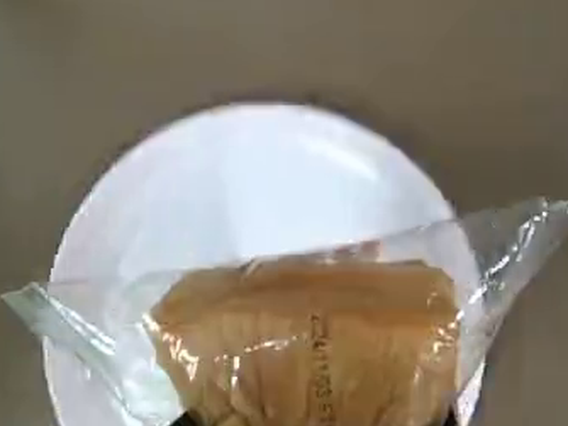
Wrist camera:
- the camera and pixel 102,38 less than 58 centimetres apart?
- Yep.
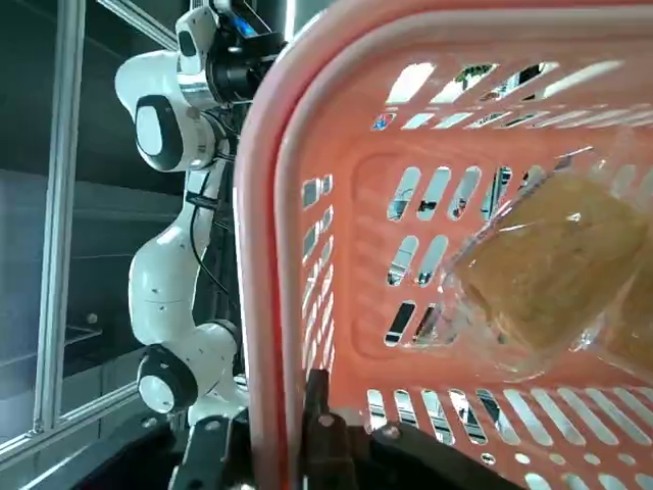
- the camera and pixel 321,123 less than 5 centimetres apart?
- Nope.
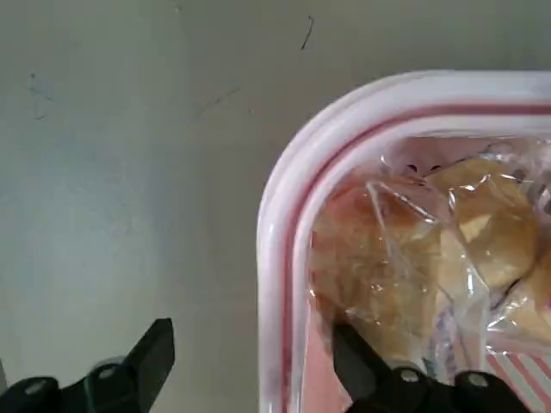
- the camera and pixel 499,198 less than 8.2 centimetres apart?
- Nope.
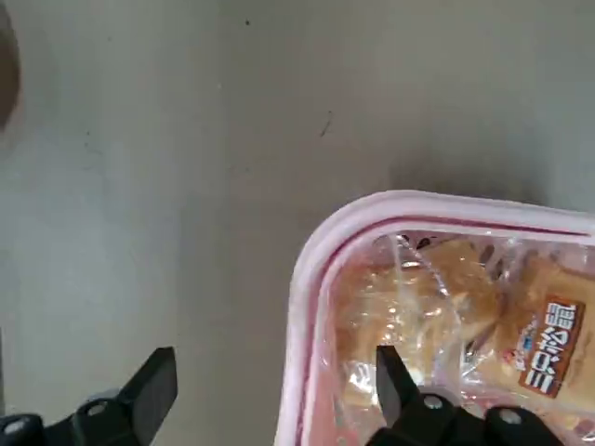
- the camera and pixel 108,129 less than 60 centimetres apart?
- Yep.
